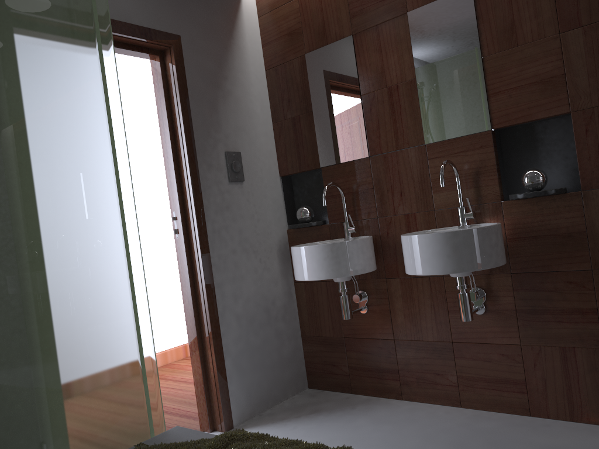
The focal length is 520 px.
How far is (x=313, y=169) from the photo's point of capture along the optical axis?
2.96m

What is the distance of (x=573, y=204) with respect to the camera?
2093mm

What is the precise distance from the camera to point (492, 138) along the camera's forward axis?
2.28 metres

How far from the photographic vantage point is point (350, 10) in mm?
2672

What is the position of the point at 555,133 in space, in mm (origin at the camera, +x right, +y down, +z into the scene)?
(1095, -392, 2220)

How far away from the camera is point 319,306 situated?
2.97m

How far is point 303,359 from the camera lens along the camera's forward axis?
10.1ft

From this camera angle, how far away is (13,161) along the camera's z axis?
1227 millimetres

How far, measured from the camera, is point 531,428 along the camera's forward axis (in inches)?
85.0

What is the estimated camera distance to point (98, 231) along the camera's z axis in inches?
54.0

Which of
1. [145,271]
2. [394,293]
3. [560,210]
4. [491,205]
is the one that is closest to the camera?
[560,210]

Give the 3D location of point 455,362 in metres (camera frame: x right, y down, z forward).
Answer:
(0.75, 0.66, 2.48)

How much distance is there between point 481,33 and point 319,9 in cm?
92

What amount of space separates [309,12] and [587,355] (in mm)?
2155

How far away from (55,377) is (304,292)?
1.89 m

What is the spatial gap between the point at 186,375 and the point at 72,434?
8.38ft

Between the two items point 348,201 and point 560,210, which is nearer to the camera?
point 560,210

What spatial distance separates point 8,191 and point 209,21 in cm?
187

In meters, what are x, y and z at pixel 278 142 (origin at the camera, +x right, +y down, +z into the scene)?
(-0.12, -0.48, 3.06)

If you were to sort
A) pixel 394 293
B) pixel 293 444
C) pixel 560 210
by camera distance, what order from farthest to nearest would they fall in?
pixel 394 293 > pixel 560 210 > pixel 293 444

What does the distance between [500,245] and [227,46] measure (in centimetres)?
179

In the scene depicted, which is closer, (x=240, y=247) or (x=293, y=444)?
(x=293, y=444)

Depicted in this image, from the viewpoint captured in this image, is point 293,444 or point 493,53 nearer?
point 293,444
